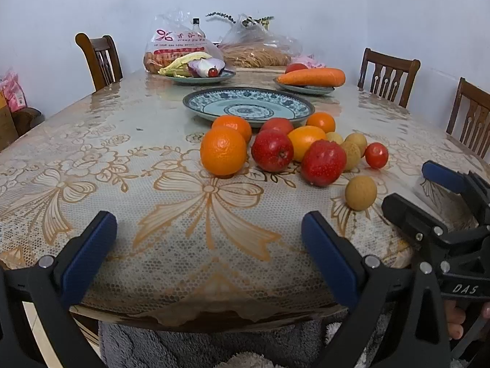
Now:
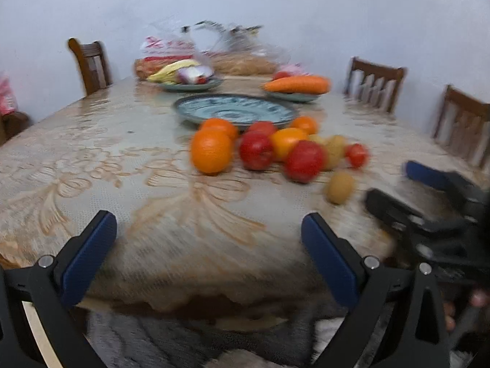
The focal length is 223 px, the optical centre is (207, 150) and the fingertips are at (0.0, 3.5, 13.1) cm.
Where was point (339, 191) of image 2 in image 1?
[358, 196]
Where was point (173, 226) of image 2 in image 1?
[181, 236]
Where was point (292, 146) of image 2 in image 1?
[309, 146]
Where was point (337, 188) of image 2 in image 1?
[357, 192]
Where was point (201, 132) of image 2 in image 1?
[212, 131]
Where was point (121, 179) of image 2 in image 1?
[127, 182]
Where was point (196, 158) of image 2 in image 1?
[207, 160]
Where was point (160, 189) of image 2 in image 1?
[168, 194]
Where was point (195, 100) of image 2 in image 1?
[207, 94]
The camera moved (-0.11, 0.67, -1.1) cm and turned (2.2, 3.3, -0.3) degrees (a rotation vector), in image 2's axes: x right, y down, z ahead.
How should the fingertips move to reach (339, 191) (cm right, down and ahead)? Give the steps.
In image 1: (358, 196)
Lens distortion: too large to triangulate
Depth by eye ≈ 12.8 cm
Right of the camera ≈ 8.8 cm
Down from the camera ≈ 2.7 cm
From the fingertips = (right, down, depth) - fingertips = (8.8, 2.7, 12.8) - (0.0, 3.5, 13.1) = (8.8, -0.8, -0.3) cm
Between the fingers? no
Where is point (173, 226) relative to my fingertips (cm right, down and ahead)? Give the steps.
In image 1: (181, 236)
Lens distortion: small
Corrected for the turn = (181, 236) rotated by (-2.2, -3.3, 0.3) degrees = (167, 247)
Parallax in y = 247 - 226 = 21 px
Pixels from centre = 247 - 150 = 97 px
Depth = (focal length · move down - pixels from centre · move ahead) / parallax = (223 · 0.67 - 97 · (-1.1)) / 21 = (149.41 - (-106.7)) / 21 = 256.11 / 21 = 12.2 cm
Right of the camera ≈ -2.0 cm
Down from the camera ≈ 4.4 cm
From the fingertips = (right, down, depth) - fingertips = (-2.0, 4.4, 12.2) - (0.0, 3.5, 13.1) = (-2.0, 0.9, -0.9) cm
Between the fingers? yes
